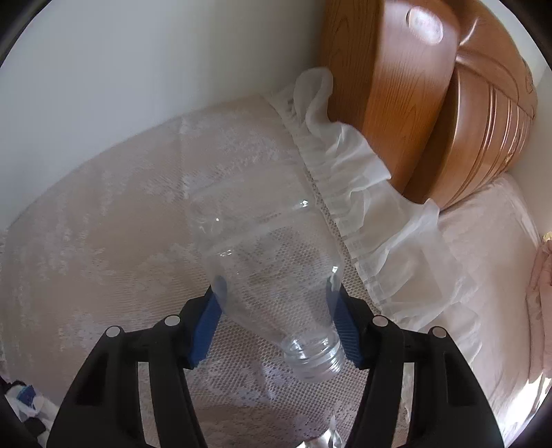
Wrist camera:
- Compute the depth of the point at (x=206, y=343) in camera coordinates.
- Roughly 79 mm
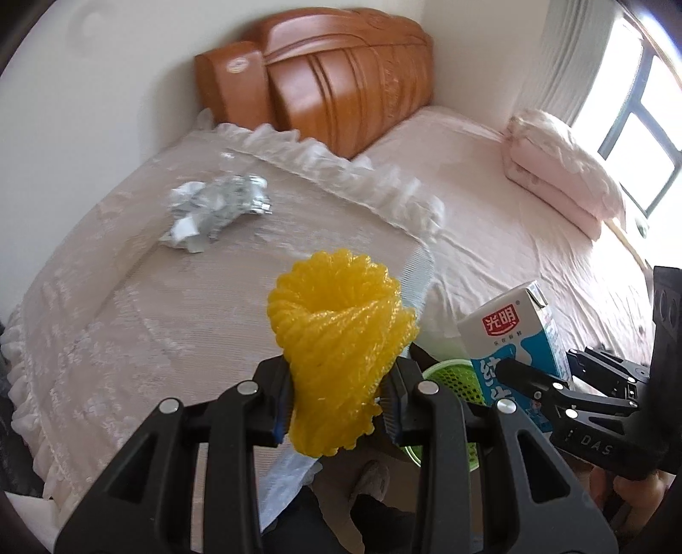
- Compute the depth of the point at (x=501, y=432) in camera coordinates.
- Roughly 54 mm
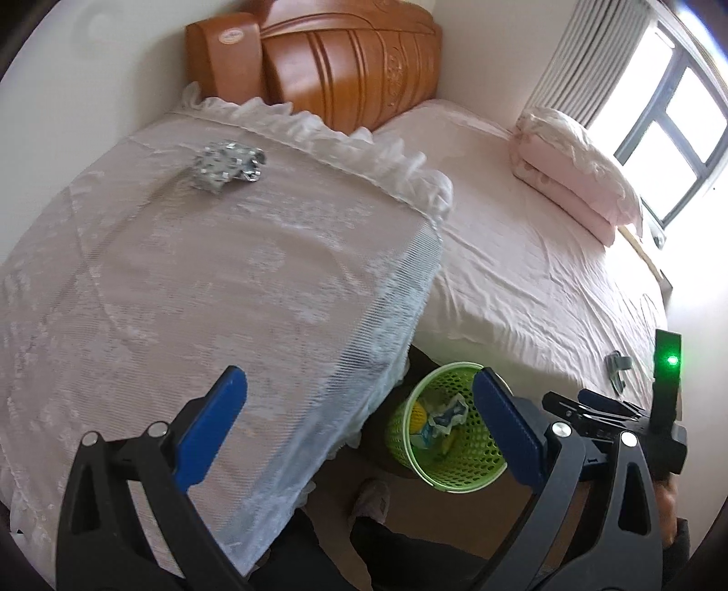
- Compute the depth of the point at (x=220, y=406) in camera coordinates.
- Roughly 88 mm
